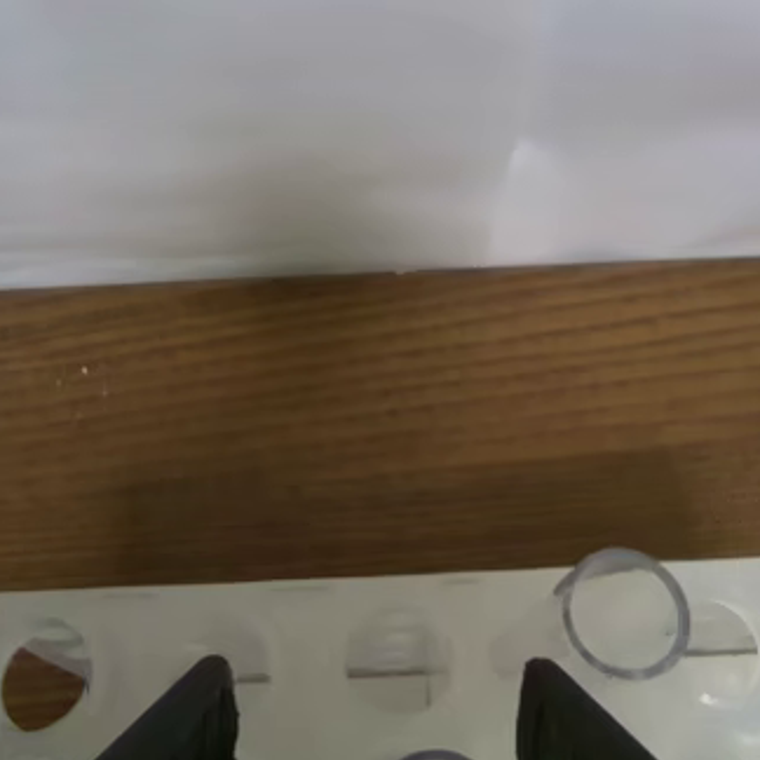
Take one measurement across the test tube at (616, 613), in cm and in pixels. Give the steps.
Actual size ≈ 2.9 cm
Opposite edges: (528, 610), (687, 617)
Size in pixels = sqrt((687 - 528)^2 + (617 - 610)^2) = 159 px
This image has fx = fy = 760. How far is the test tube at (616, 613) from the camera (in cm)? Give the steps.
Depth = focal length * actual size / size in pixels = 760 * 2.9 / 159 = 13.9 cm
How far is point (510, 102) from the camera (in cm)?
22.5
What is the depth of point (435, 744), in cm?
13.2
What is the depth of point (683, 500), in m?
0.248
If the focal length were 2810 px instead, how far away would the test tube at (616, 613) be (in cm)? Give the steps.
Depth = focal length * actual size / size in pixels = 2810 * 2.9 / 159 = 51.3 cm
